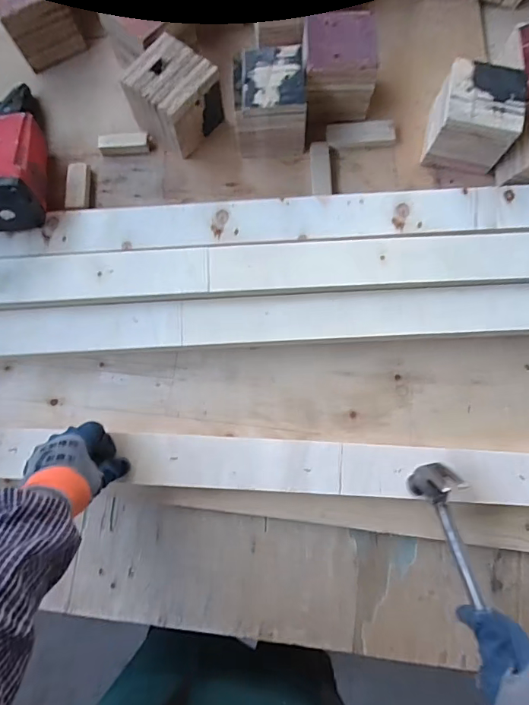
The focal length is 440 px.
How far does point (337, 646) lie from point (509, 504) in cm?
25.7

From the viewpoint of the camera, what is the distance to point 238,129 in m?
0.57

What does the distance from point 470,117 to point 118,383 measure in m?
0.53

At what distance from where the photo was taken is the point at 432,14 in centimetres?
64.7

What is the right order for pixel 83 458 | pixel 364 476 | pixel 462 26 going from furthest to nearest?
pixel 462 26 > pixel 364 476 > pixel 83 458

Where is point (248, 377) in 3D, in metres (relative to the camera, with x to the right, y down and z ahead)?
(-0.021, 0.032, 0.559)

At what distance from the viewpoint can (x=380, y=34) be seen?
2.085 feet

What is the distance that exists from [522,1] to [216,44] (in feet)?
1.53

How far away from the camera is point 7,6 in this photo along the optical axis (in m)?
0.58

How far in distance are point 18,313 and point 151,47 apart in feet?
1.22

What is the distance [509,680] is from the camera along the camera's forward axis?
353 millimetres

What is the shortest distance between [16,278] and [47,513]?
308 mm

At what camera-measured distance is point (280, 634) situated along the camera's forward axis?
519mm

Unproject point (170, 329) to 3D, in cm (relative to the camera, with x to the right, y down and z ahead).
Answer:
(-11.5, -2.8, 54.6)

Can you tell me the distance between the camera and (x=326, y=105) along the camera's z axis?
0.59m

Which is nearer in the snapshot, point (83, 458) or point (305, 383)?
point (83, 458)

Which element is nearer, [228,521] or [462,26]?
[228,521]

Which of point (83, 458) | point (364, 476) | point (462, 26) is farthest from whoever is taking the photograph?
point (462, 26)

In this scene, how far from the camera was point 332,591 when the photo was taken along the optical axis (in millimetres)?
526

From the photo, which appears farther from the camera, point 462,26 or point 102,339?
point 462,26

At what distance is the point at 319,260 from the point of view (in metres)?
0.54

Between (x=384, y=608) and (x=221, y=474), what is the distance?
24.8 cm

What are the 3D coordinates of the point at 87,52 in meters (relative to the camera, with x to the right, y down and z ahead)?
(-0.267, -0.452, 0.668)
